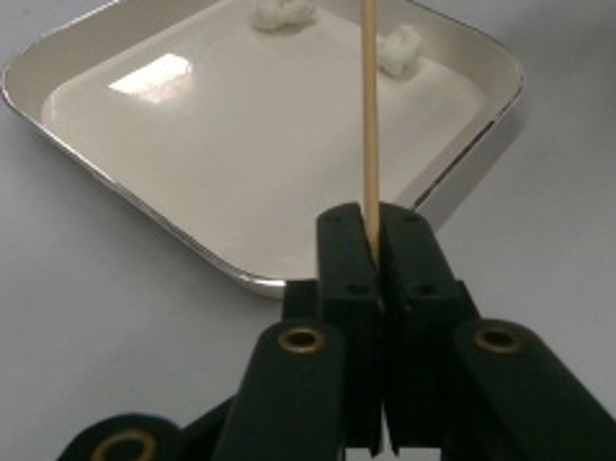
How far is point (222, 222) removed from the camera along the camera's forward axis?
0.179 meters

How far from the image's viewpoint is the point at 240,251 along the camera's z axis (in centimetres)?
17.2

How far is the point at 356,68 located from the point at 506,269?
10.7 cm

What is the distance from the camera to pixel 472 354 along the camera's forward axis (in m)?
0.067

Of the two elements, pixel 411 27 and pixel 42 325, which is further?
pixel 411 27

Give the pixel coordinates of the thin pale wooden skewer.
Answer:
(367, 65)

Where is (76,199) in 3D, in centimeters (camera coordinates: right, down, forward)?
(-7.6, -1.0, 18.3)

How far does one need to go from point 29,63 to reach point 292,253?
12.0 cm

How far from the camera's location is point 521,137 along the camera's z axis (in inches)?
8.44

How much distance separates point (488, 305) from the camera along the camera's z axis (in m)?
0.167

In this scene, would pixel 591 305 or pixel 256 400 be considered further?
pixel 591 305

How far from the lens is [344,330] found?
78mm

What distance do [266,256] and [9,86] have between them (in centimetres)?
10.7

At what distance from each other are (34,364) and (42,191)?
63mm

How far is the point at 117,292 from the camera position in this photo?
162 mm

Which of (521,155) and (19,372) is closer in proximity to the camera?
(19,372)

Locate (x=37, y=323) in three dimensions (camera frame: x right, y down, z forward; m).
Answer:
(-0.075, 0.026, 0.154)

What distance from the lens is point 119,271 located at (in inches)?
6.56
